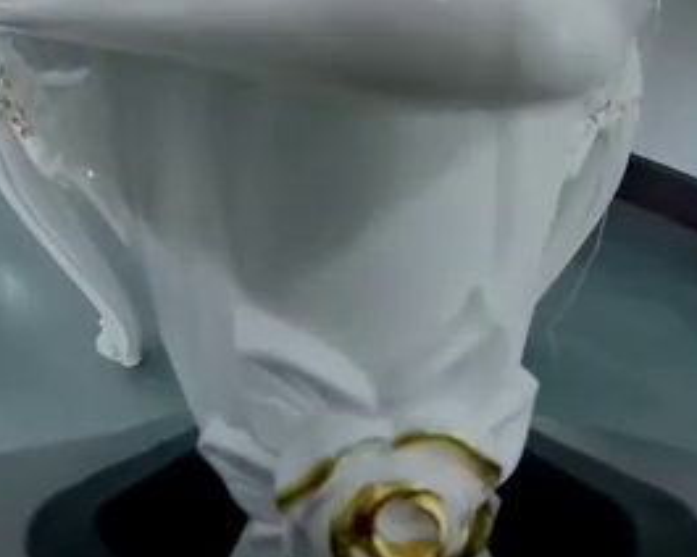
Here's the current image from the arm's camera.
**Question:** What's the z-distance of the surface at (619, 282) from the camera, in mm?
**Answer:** 600 mm

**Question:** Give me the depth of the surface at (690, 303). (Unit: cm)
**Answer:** 55.7 cm

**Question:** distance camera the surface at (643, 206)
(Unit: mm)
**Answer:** 681 mm

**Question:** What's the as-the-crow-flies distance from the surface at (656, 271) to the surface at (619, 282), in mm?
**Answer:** 86 mm

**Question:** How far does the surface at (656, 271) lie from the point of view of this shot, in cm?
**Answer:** 60.1 cm

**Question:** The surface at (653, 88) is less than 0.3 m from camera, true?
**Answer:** nope

